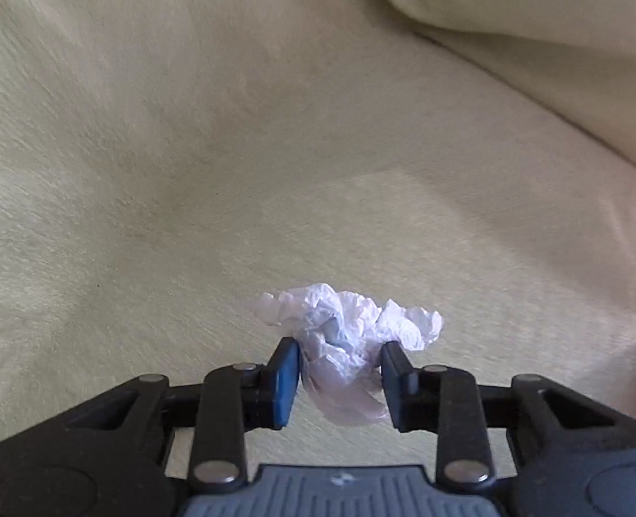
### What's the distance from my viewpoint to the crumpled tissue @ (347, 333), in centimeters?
13.7

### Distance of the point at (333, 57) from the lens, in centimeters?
34.4

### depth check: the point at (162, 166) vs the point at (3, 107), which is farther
point at (162, 166)

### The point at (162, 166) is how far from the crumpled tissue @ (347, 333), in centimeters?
19.3

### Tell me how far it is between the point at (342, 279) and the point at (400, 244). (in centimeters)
4.4

